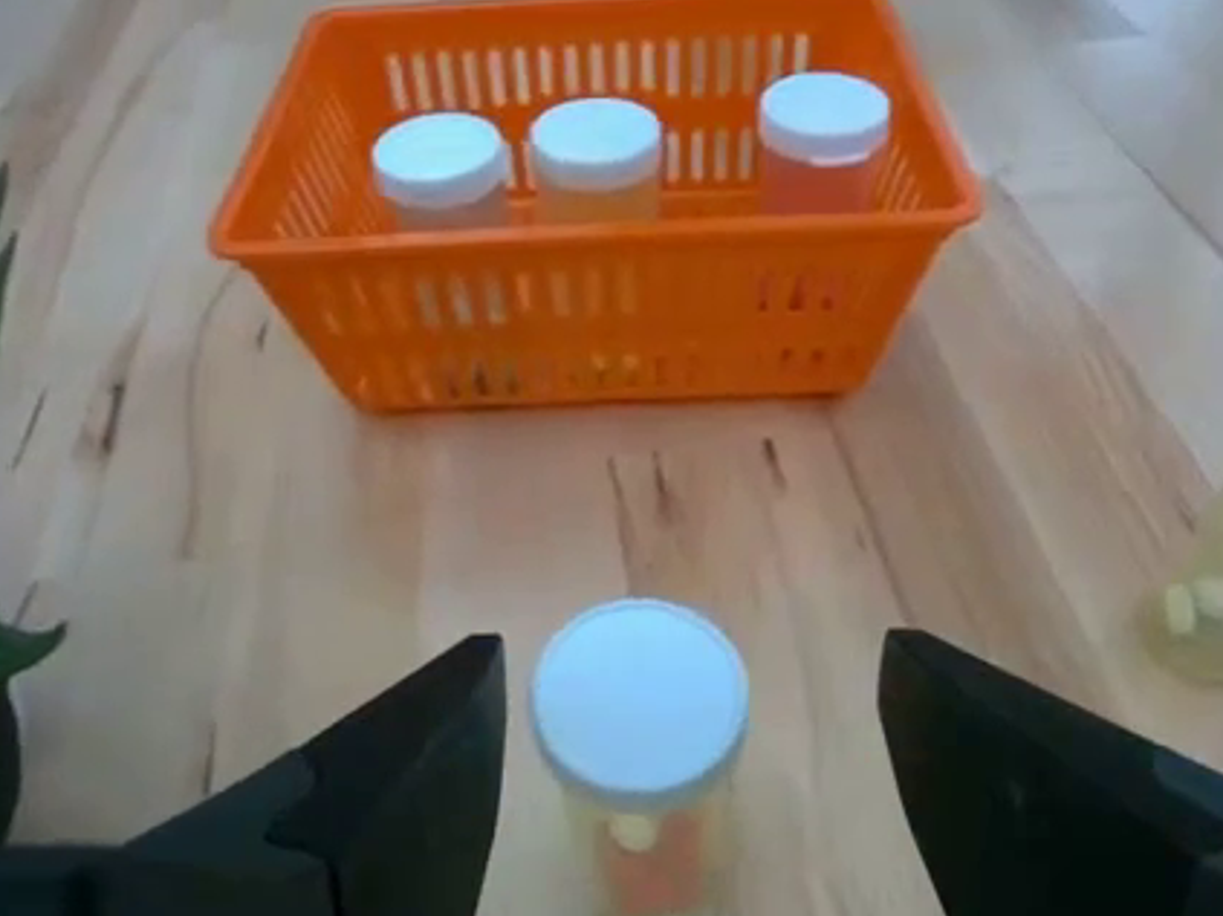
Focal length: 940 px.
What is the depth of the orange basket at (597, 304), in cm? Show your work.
True span ≈ 15.2 cm
Opposite edges: (217, 211), (974, 185)
Span in the image = √((974 − 217)² + (211 − 185)²) = 757 px
Depth = focal length × true span / span in the image = 940 × 15.2 / 757 = 18.9 cm
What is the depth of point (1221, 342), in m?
0.23
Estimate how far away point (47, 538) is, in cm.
21.2
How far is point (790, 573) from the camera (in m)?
0.20
